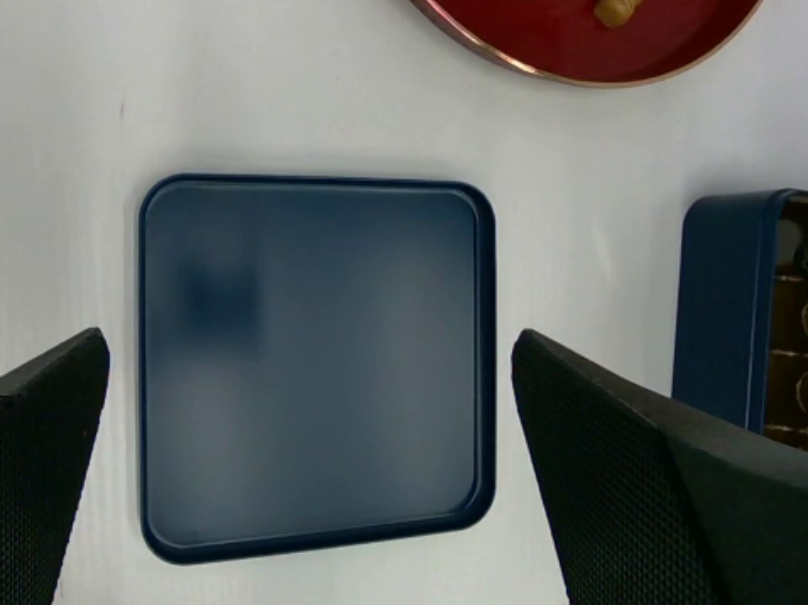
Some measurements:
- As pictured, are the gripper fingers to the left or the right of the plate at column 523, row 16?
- left
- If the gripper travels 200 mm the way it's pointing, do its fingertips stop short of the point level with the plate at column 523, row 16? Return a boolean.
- true
